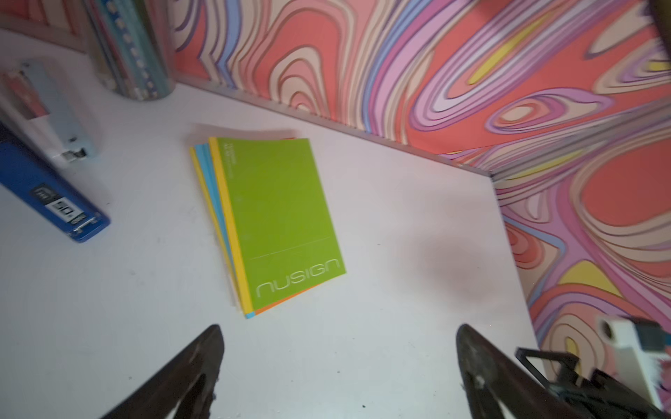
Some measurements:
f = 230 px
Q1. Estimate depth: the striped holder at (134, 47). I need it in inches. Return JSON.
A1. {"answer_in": 10.0}

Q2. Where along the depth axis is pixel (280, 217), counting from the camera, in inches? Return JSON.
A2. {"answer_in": 13.1}

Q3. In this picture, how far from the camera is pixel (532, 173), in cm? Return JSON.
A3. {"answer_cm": 73.8}

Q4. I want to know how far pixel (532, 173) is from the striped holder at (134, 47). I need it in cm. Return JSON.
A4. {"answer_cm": 96.7}

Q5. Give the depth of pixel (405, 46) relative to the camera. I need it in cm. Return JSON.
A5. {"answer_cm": 37.0}

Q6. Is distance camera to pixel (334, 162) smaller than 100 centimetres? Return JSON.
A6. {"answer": true}

